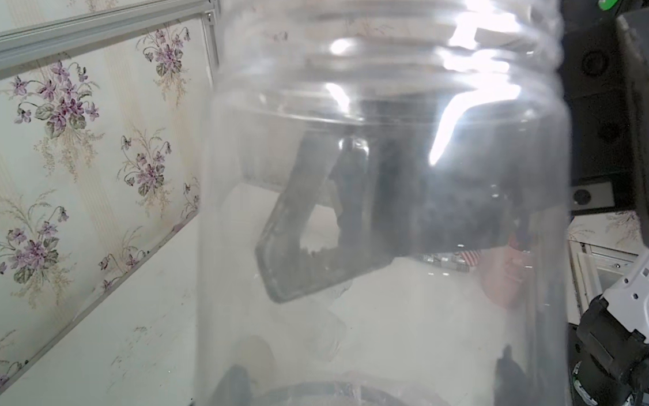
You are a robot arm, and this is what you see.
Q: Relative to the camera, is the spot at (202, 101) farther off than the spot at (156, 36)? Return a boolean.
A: true
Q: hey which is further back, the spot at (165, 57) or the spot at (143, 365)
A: spot at (165, 57)
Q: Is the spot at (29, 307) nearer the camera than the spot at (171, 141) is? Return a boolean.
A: true
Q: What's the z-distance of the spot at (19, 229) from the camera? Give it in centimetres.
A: 59.9
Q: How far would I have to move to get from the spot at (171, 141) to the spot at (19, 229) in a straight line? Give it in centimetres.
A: 28.3
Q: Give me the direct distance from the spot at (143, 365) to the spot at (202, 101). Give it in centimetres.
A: 48.9
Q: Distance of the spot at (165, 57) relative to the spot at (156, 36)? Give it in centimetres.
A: 3.9
